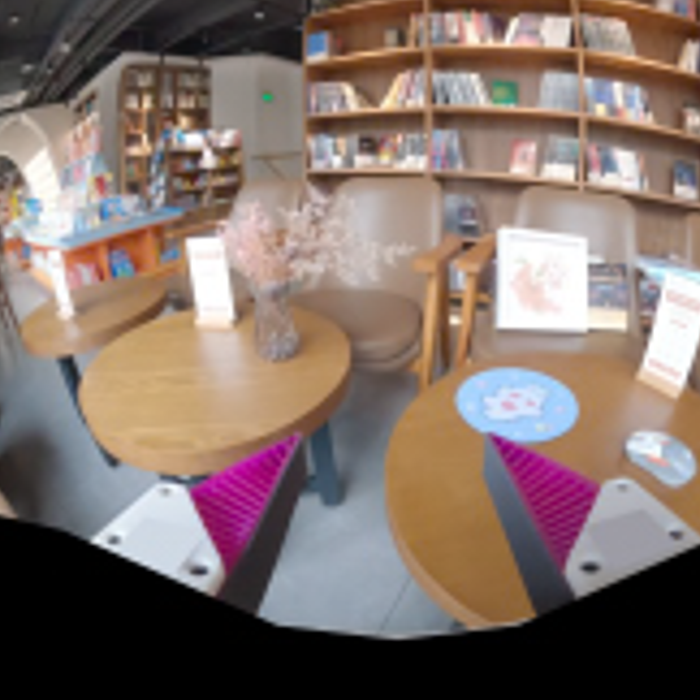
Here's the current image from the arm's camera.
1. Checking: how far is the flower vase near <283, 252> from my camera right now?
0.61 meters
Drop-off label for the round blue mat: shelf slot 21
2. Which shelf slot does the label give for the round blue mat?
Slot 21
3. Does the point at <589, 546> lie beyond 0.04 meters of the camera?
Yep
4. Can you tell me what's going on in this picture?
A gripper with two pink ridged fingers reaches toward round wooden tables in what looks like a bookstore or library seating area, with chairs and tall bookshelves behind.
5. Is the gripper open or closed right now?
Open
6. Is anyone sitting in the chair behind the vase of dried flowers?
No, that chair is empty.
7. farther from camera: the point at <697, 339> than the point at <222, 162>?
Nope
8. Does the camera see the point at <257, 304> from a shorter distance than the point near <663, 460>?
Nope
